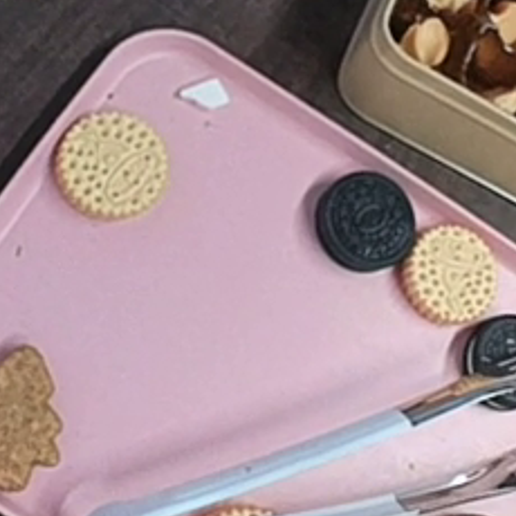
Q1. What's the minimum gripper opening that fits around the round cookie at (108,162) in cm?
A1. Approximately 4.9 cm

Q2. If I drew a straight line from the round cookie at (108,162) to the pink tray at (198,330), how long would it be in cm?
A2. Approximately 8.0 cm

